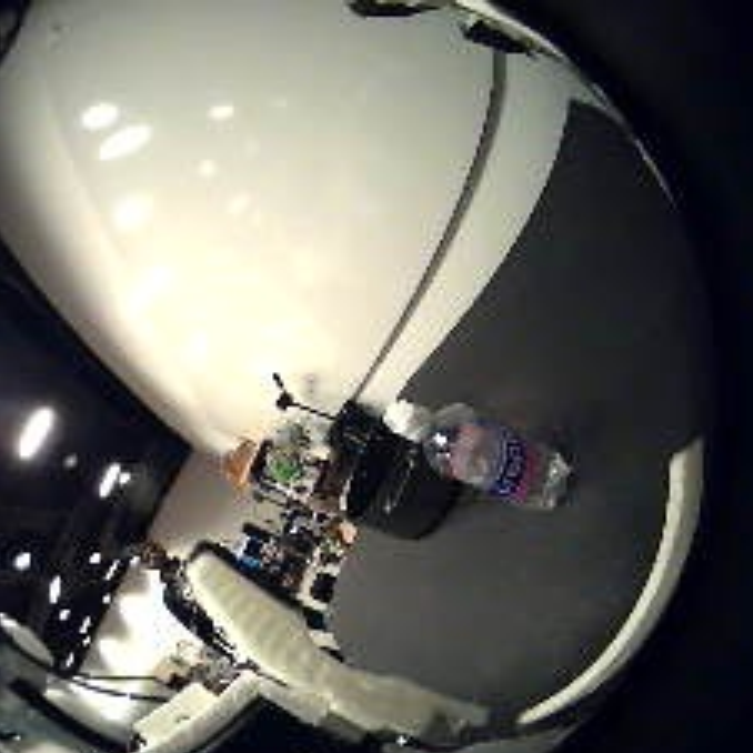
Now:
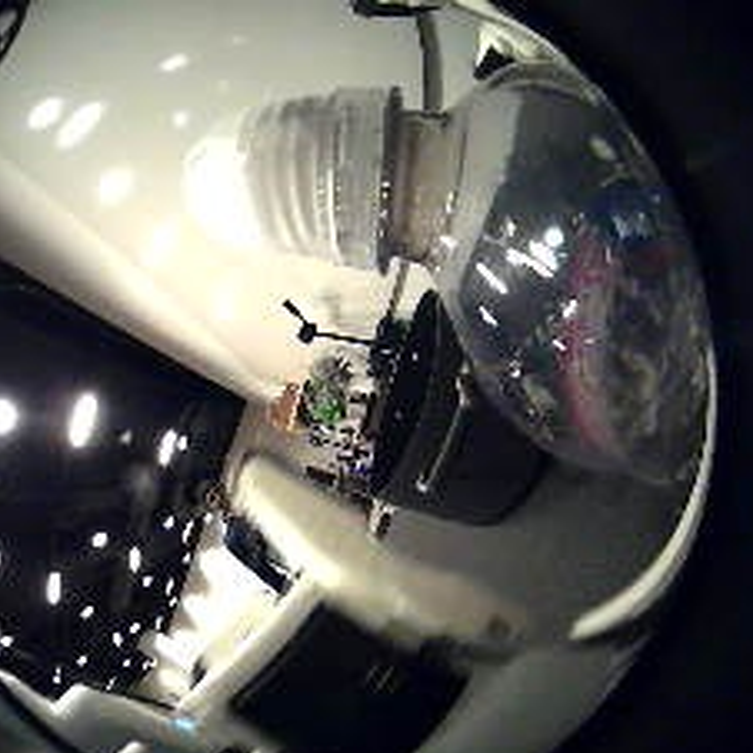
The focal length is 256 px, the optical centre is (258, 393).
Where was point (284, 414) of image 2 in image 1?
[238, 468]
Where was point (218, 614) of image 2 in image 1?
[135, 660]
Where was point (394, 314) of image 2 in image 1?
[359, 397]
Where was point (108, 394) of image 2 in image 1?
[63, 412]
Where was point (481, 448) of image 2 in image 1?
[420, 488]
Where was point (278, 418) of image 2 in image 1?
[232, 470]
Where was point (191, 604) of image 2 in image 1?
[106, 646]
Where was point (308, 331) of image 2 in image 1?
[284, 400]
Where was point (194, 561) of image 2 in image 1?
[114, 603]
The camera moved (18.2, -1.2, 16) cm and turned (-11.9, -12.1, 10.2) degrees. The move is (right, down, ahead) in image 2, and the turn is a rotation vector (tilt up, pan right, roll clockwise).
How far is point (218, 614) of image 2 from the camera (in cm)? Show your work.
Same point in image 1: (135, 660)
Lens distortion: too large to triangulate
Depth: about 489.8 cm
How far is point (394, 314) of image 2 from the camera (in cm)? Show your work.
Same point in image 1: (359, 397)
Lens distortion: too large to triangulate
Depth: about 91.6 cm
